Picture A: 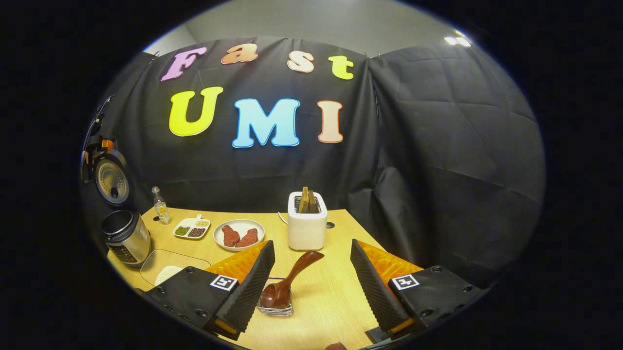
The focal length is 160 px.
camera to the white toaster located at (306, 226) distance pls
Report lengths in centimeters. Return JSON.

{"answer_cm": 44.4}

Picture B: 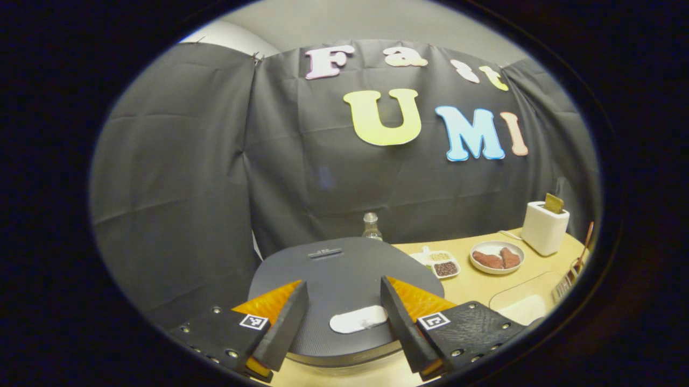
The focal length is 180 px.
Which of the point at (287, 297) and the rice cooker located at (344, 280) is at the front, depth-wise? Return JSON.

{"answer": "point at (287, 297)"}

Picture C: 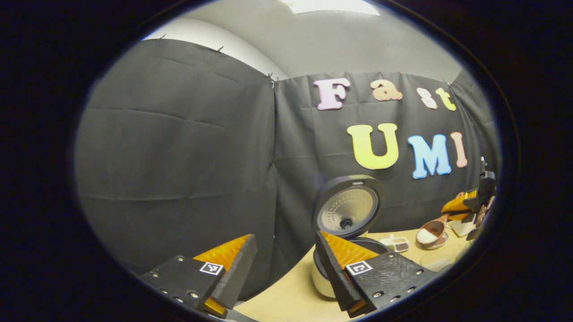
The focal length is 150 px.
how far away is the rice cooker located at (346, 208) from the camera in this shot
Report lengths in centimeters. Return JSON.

{"answer_cm": 41.1}

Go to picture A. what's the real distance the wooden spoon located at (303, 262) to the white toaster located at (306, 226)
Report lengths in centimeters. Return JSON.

{"answer_cm": 21.4}

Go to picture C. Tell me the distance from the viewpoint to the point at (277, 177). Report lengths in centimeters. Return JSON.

{"answer_cm": 101.7}

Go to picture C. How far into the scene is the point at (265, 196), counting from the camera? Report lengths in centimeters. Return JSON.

{"answer_cm": 91.4}

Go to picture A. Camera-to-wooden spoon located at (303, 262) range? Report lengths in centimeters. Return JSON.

{"answer_cm": 23.0}

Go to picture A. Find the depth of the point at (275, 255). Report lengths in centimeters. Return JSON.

{"answer_cm": 44.3}

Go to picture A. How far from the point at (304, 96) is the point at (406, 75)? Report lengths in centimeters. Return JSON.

{"answer_cm": 67.6}

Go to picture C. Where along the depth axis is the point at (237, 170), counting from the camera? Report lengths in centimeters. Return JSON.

{"answer_cm": 77.2}

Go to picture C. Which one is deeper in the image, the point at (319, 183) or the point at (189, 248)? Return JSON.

{"answer": "point at (319, 183)"}

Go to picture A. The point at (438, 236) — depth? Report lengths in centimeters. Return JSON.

{"answer_cm": 54.2}

